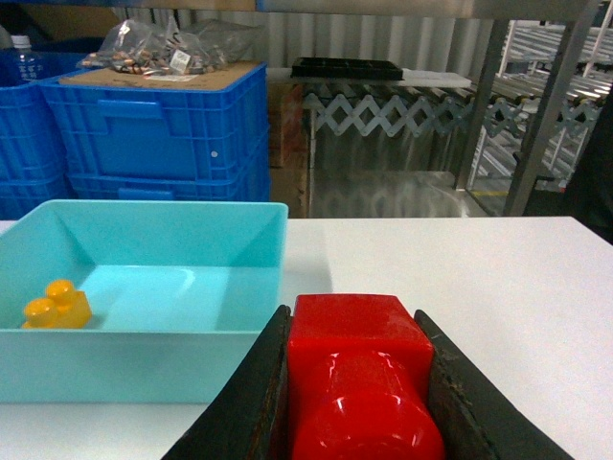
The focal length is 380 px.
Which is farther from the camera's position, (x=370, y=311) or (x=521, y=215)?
(x=521, y=215)

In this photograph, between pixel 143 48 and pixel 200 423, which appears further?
pixel 143 48

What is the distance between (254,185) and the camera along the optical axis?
2.902 feet

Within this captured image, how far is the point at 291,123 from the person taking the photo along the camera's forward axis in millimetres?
1158

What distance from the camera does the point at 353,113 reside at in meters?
1.529

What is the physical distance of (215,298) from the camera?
0.490 m

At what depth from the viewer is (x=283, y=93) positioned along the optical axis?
1055 mm

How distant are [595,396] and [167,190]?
68.5 cm

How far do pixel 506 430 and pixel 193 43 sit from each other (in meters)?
0.931

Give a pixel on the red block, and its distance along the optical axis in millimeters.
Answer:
[360,379], 73 millimeters

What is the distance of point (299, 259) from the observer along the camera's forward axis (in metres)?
0.575

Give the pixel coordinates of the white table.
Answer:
(479,287)

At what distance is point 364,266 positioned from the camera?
1.860ft

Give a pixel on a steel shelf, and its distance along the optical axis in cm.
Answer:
[550, 97], 93.8 cm

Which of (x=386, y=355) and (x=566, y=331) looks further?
(x=566, y=331)

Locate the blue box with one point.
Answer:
(144, 360)

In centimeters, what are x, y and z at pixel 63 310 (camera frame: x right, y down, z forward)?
(-26.0, 7.5, 40.2)

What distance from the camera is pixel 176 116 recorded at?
64.0 centimetres

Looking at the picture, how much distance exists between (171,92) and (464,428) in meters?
0.663

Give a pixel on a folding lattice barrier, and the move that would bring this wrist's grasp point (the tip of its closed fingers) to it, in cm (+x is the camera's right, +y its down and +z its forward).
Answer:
(403, 115), offset (35.9, -52.1, 144.3)

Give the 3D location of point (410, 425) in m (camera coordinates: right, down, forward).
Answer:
(0.017, 0.032, 0.066)
